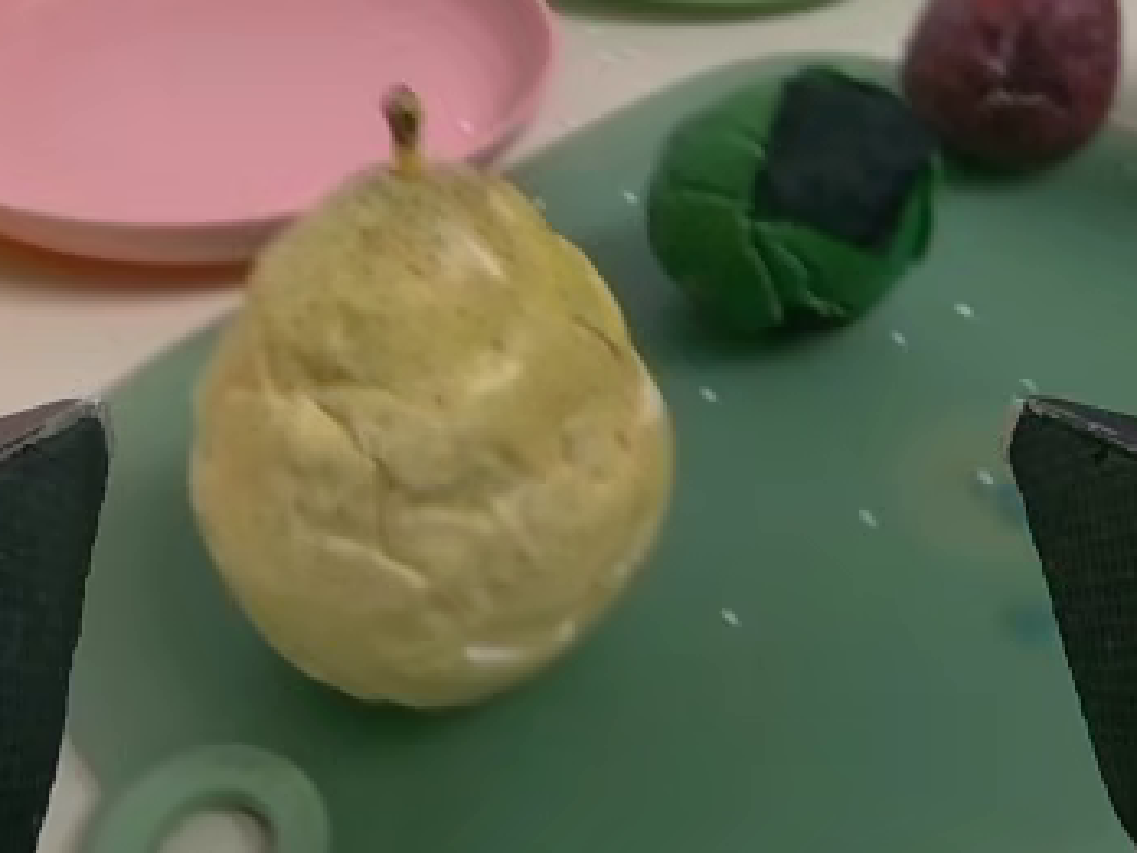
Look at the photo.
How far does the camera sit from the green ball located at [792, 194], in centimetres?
~25 centimetres

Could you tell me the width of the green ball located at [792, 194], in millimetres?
~60 millimetres

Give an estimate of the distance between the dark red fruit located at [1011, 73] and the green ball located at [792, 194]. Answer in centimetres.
~10 centimetres

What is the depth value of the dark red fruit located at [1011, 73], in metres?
~0.31 metres

